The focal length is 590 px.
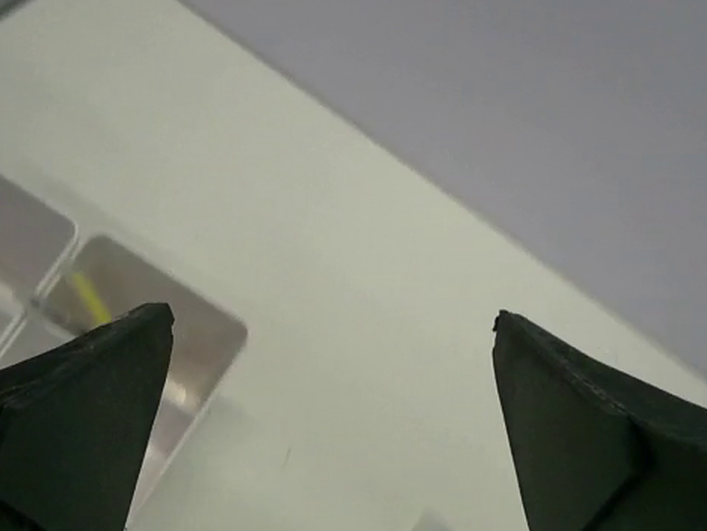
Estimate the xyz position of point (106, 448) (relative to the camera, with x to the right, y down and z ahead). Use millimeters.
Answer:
(-47, 35, 113)

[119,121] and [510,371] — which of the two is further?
[119,121]

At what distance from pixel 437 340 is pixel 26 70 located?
15.80 inches

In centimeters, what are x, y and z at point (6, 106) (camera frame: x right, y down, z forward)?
(-25.9, -11.9, 43.6)

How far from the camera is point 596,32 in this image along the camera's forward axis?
432 mm

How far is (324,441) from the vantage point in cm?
43.8

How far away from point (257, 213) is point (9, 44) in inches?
9.18

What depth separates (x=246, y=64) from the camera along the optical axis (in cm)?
56.2

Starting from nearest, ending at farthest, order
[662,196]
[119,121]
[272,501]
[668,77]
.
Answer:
[272,501], [668,77], [119,121], [662,196]

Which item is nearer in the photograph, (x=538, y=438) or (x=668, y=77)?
(x=538, y=438)

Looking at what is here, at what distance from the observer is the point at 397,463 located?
45.6cm

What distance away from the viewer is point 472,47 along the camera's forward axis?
0.479 m

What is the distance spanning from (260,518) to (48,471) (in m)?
0.332

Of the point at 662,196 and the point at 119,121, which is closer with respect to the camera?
the point at 119,121

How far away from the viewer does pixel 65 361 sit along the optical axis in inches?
4.08

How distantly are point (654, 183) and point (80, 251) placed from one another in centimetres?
45.6

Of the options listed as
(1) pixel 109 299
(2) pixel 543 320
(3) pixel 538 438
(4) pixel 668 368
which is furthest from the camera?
(4) pixel 668 368

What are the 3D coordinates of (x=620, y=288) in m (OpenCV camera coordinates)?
(0.279, 0.024, 0.618)

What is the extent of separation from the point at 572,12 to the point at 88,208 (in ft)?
1.256

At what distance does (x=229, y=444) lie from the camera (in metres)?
0.407

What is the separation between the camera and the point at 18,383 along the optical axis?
92 mm

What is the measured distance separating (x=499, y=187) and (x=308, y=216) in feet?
0.638

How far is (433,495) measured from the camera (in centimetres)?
45.8
